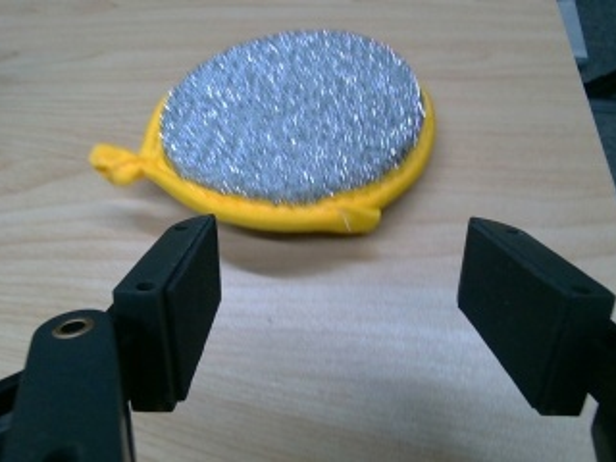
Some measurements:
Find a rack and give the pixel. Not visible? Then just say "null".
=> null
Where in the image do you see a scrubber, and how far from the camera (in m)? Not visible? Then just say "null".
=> (293, 116), 0.162 metres
